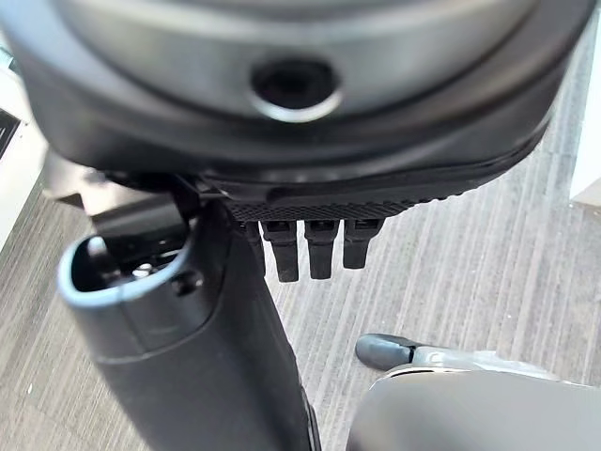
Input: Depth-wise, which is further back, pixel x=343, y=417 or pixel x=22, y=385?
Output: pixel x=22, y=385
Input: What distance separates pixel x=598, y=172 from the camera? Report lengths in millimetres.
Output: approximately 517 mm
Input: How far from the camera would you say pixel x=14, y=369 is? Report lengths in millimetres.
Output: approximately 1037 mm
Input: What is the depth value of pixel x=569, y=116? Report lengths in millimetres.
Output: approximately 549 mm
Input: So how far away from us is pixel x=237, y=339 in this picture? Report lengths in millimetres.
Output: approximately 69 mm
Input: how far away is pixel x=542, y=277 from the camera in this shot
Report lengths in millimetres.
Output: approximately 520 mm
